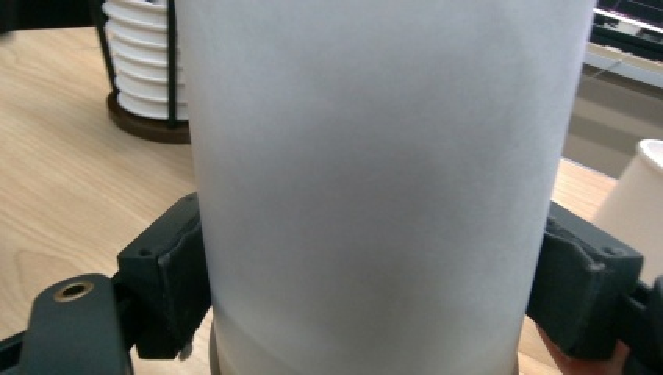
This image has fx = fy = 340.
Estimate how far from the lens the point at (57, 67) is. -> About 337 millimeters
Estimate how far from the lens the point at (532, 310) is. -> About 78 millimeters
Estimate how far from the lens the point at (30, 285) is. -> About 157 millimeters
